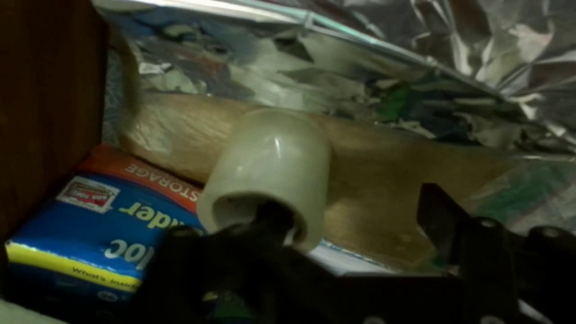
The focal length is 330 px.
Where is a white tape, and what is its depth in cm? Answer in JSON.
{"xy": [281, 158], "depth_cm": 14.0}
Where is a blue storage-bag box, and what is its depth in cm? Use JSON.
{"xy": [95, 220], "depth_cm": 16.5}
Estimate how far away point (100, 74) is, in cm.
16.6
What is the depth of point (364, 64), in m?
0.11
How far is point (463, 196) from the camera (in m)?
0.18
